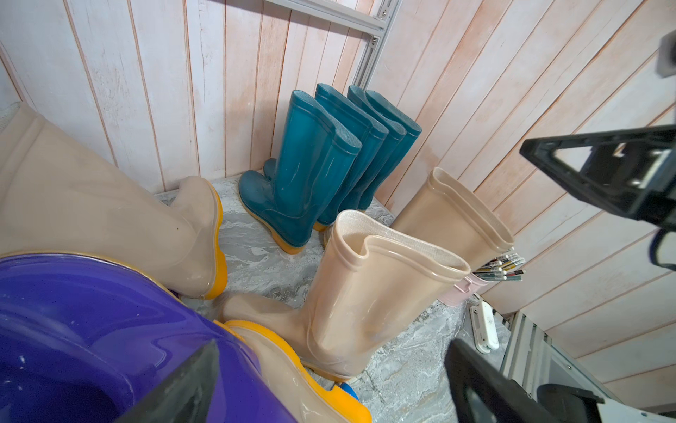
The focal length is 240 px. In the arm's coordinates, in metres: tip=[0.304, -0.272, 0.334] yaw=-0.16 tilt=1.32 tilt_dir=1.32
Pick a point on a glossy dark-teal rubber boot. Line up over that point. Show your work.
Glossy dark-teal rubber boot: pixel (287, 200)
Where the gripper would land: (280, 417)
Gap right in the picture ~ -0.025 m, ignoring height (the point only appears right of the landing spot because of the viewpoint)
Gap up in the picture ~ 0.323 m
Picture right, in the arm's axes = (cos(yaw), sin(yaw)) = (cos(-0.16), sin(-0.16)) = (0.987, -0.159)
Picture up, in the arm's axes = (-sin(yaw), cos(yaw)) = (0.159, 0.987)
Move = gap right * picture right + gap up * picture up = -0.025 * (0.987, -0.159) + 0.323 * (0.159, 0.987) = (0.027, 0.323) m
New position = tip + move = (0.304, -0.272) + (0.027, 0.323) = (0.331, 0.051) m
Distance to move = sqrt(0.027**2 + 0.323**2) = 0.324 m
Lined up already (within 0.02 m)? 0.324 >= 0.02, so no
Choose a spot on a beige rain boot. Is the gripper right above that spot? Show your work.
Beige rain boot: pixel (444, 216)
Where the gripper would land: (280, 417)
Gap right in the picture ~ 0.207 m
Gap up in the picture ~ 0.227 m
Picture right, in the arm's axes = (cos(yaw), sin(yaw)) = (cos(-0.16), sin(-0.16)) = (0.987, -0.159)
Picture up, in the arm's axes = (-sin(yaw), cos(yaw)) = (0.159, 0.987)
Move = gap right * picture right + gap up * picture up = 0.207 * (0.987, -0.159) + 0.227 * (0.159, 0.987) = (0.240, 0.191) m
New position = tip + move = (0.304, -0.272) + (0.240, 0.191) = (0.544, -0.081) m
Distance to move = sqrt(0.240**2 + 0.191**2) = 0.307 m
Lined up (within 0.02 m)? 0.307 >= 0.02, so no
